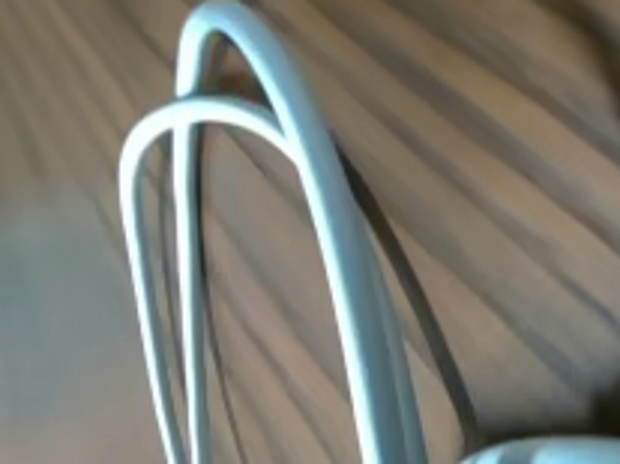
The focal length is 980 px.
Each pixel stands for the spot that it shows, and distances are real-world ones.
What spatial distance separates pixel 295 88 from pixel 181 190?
0.171ft

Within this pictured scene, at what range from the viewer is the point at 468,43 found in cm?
7.7

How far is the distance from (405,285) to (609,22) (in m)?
0.04

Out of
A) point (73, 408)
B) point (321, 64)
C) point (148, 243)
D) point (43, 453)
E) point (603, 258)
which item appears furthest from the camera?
point (43, 453)

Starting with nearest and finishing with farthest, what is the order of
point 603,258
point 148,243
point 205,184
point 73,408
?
point 603,258
point 205,184
point 148,243
point 73,408

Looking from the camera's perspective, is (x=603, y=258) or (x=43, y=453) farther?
(x=43, y=453)

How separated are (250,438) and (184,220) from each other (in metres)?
0.04

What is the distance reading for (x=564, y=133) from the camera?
0.07 metres

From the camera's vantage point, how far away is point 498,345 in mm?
84

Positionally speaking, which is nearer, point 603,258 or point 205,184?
point 603,258

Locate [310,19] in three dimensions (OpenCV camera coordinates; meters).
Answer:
(0.000, -0.022, 0.100)

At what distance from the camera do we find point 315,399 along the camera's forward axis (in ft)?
0.41

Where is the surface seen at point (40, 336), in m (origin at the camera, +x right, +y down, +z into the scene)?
(-0.074, 0.029, 0.282)

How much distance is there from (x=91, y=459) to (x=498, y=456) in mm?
200

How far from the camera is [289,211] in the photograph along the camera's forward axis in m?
0.12

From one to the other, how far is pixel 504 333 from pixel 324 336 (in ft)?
0.12

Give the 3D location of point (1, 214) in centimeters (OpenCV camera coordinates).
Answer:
(-8.5, -0.5, 28.3)

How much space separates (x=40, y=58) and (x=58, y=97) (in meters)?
0.01

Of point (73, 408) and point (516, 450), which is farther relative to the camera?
point (73, 408)

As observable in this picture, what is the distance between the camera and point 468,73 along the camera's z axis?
7.8cm

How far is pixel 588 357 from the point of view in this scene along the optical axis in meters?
0.07

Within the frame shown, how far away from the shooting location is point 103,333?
0.21m

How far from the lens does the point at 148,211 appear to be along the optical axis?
0.16 m
